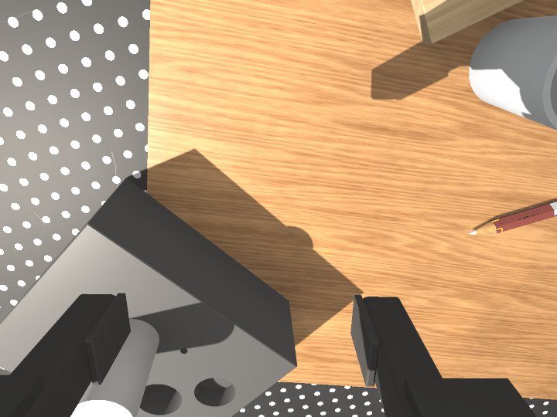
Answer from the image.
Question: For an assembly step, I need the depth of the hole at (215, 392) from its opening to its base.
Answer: 1.3 centimeters.

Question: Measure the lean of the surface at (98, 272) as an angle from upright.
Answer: 90°.

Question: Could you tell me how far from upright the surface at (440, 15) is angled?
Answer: 90°.

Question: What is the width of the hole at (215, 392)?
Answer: 2.6 centimeters.

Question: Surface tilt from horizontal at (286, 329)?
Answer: 90°.

